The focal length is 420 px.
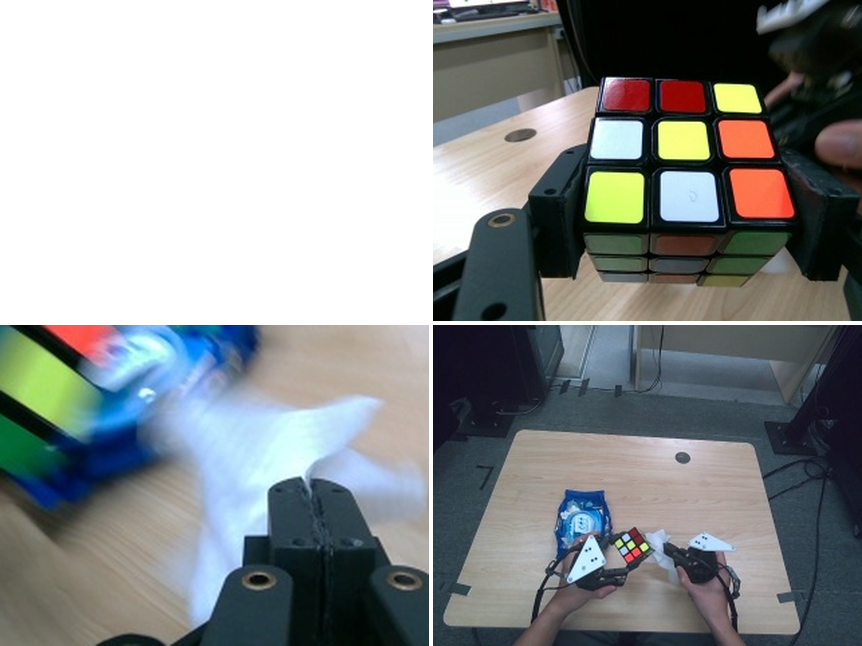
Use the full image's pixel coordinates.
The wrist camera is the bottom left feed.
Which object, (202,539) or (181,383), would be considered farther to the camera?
(181,383)

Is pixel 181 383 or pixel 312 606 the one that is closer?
pixel 312 606

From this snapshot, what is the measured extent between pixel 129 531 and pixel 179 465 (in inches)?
1.87

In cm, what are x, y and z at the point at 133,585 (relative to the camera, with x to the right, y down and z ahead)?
(-3.7, 4.7, 20.2)

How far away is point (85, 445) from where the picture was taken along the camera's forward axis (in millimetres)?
230

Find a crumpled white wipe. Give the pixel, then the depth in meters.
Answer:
[270, 439], 0.231 meters

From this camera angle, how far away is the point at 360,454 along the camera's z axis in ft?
0.679

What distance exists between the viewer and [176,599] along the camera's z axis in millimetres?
189

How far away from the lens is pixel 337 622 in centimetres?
7.6

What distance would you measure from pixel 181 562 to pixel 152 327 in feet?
0.632

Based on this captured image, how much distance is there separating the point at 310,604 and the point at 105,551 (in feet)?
0.535

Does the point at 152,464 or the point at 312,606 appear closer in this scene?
the point at 312,606

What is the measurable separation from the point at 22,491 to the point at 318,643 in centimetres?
24.7

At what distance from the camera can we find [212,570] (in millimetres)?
193

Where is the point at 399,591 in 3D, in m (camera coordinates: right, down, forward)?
(0.030, 0.017, 0.065)

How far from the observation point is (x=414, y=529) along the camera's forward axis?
170mm

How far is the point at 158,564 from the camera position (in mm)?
205

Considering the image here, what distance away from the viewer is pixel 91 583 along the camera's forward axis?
212 millimetres
